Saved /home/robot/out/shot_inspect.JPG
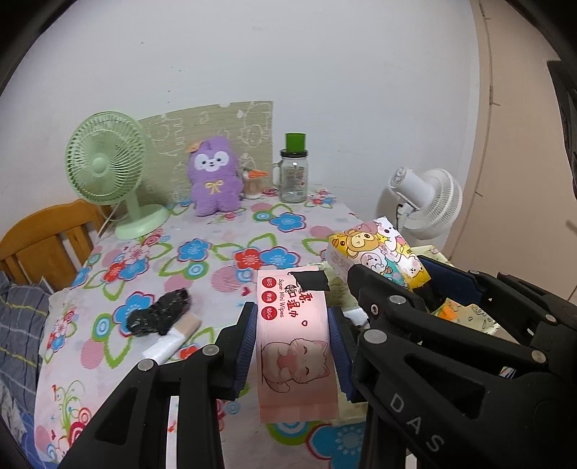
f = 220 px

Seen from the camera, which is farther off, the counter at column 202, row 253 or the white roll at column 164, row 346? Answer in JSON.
{"value": "counter"}
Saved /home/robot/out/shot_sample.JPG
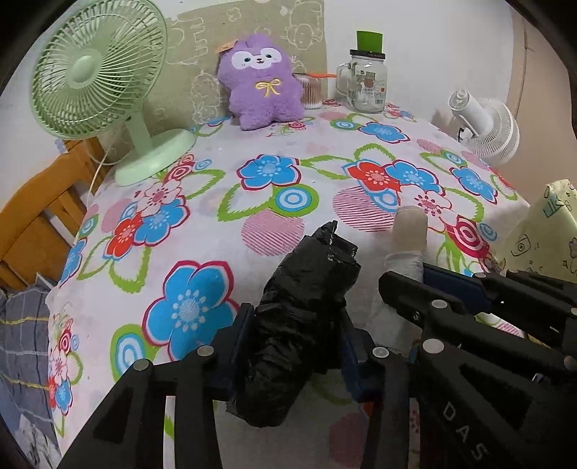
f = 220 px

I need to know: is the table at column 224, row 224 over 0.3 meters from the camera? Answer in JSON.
{"value": false}
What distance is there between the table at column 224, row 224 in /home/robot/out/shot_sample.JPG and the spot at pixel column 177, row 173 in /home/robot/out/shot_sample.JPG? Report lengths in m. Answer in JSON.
{"value_m": 0.149}
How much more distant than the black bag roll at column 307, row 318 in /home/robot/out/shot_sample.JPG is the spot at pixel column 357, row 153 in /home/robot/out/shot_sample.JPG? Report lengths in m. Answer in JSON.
{"value_m": 0.168}
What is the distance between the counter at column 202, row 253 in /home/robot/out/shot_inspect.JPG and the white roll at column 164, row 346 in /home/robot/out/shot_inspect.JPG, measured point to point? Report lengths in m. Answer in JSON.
{"value_m": 0.216}
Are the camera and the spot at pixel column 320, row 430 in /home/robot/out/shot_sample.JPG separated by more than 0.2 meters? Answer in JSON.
{"value": false}
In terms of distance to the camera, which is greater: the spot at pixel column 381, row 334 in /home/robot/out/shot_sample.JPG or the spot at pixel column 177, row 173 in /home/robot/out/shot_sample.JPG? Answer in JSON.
{"value": "spot at pixel column 177, row 173 in /home/robot/out/shot_sample.JPG"}
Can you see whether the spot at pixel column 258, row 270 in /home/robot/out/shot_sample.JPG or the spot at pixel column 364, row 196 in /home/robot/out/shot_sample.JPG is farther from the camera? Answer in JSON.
{"value": "spot at pixel column 364, row 196 in /home/robot/out/shot_sample.JPG"}
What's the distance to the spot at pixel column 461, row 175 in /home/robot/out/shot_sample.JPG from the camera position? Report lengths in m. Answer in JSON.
{"value_m": 0.231}
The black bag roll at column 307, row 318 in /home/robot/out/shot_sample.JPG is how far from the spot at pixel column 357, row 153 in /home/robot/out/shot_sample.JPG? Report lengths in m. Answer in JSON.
{"value_m": 0.244}
